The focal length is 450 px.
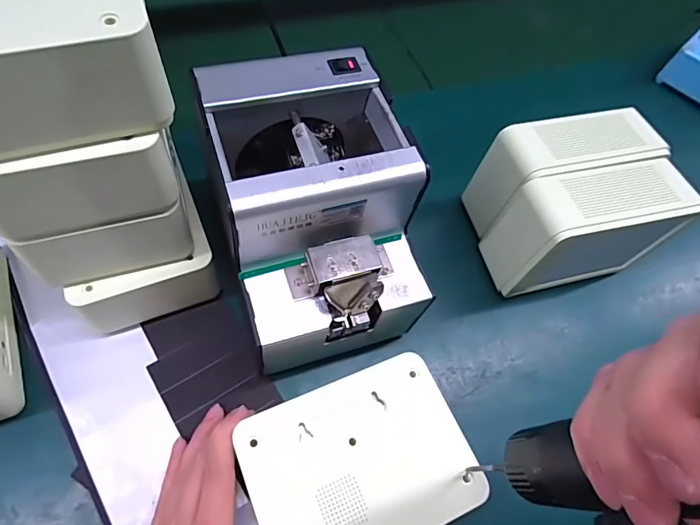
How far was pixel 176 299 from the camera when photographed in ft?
1.146

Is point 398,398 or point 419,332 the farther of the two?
point 419,332

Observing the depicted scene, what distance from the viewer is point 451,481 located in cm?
27.9

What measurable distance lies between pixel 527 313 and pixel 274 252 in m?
0.244

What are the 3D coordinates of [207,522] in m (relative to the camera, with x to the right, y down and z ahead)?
(-0.081, 0.148, 0.249)

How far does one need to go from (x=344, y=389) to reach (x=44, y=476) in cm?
21.1

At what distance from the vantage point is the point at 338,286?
288 millimetres

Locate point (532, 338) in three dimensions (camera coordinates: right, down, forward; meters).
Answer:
(0.160, 0.067, 0.404)

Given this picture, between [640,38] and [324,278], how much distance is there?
608 mm

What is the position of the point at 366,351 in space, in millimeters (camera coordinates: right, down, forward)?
(13, 74, 374)

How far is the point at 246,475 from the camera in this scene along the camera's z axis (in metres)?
0.266

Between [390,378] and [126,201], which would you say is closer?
[126,201]

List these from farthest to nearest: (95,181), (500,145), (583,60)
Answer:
(583,60)
(500,145)
(95,181)

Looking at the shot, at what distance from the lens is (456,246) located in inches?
16.91

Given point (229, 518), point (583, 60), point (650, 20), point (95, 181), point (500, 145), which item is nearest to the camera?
point (95, 181)

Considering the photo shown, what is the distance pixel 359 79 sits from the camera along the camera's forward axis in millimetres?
309

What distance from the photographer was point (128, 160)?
227 mm

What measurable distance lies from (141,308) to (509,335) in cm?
30.6

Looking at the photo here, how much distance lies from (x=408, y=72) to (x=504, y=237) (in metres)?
0.280

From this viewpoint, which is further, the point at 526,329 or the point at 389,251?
the point at 526,329

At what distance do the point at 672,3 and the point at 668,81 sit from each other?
0.211 metres

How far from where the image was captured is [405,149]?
0.285 m

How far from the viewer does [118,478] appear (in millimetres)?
296
